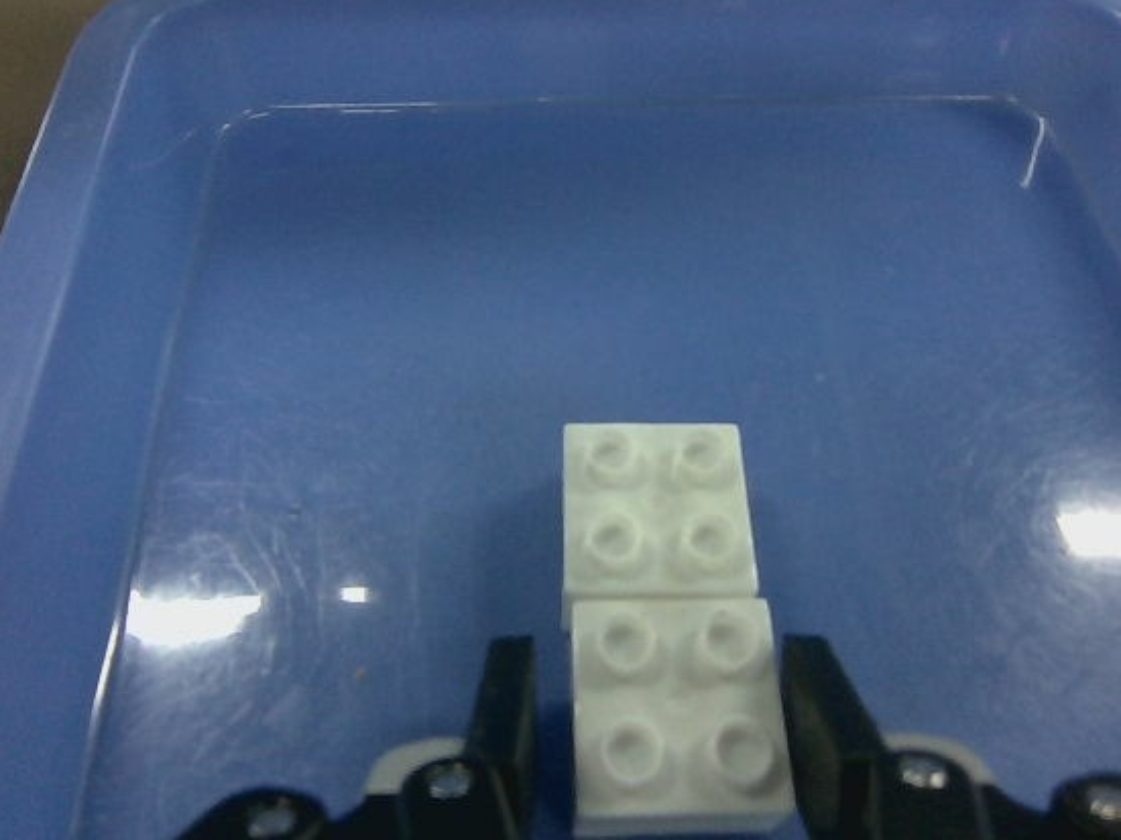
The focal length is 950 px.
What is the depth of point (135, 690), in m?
0.160
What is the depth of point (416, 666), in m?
0.165
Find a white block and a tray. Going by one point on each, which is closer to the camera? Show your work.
White block: at (680, 747), depth ≈ 13.8 cm
Tray: at (365, 220), depth ≈ 22.4 cm
Depths: 13.8 < 22.4
Closer to the camera: white block
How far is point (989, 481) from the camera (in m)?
0.191
